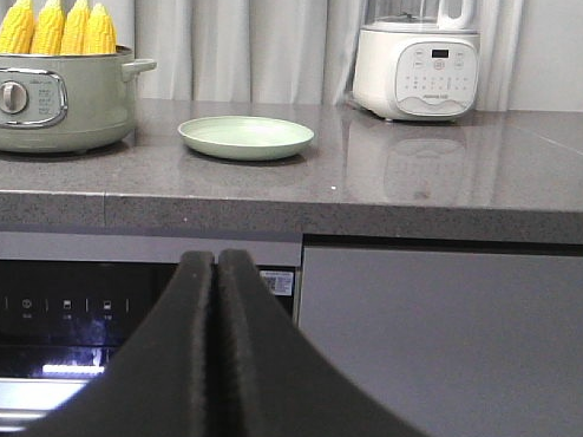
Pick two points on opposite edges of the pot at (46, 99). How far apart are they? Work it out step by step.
Actual size ~ 12.2 cm
Edge pixels: (45, 151), (48, 55)
Apparent size = sqrt((48 - 45)**2 + (151 - 55)**2) = 96 px
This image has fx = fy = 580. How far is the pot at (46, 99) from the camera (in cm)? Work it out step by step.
Depth = focal length * actual size / apparent size = 580 * 12.2 / 96 = 73.7 cm
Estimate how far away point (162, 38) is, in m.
1.243
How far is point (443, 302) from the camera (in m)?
0.684
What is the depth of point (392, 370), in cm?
70.7
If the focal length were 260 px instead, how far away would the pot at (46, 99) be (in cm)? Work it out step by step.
Depth = focal length * actual size / apparent size = 260 * 12.2 / 96 = 33.0 cm
